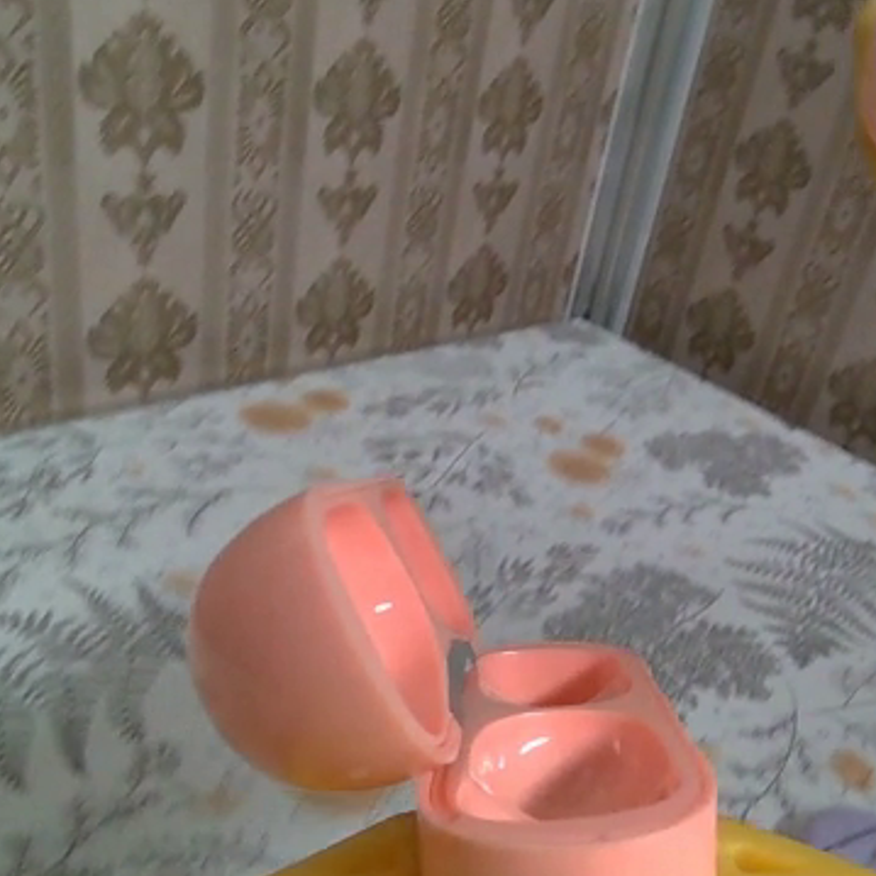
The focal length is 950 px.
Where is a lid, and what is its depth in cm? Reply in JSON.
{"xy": [333, 628], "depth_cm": 6.1}
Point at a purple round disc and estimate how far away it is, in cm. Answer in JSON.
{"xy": [847, 833], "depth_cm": 34.4}
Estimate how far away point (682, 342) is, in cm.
83.9
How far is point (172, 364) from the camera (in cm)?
57.6
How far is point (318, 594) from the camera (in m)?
0.061
